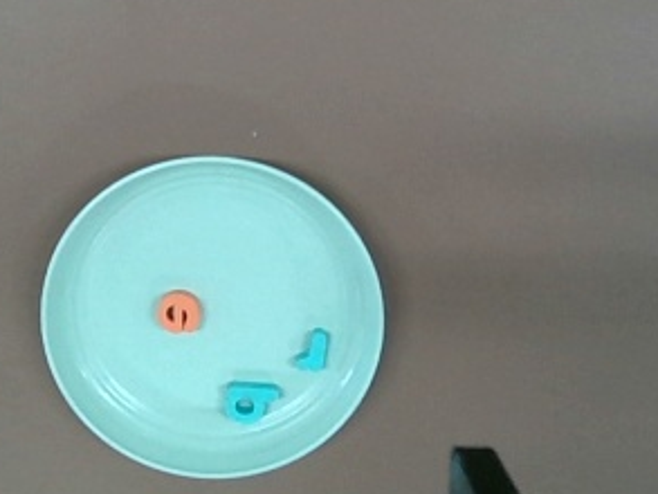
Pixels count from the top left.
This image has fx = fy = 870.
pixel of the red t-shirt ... No red t-shirt in view.
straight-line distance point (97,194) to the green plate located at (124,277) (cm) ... 5.5
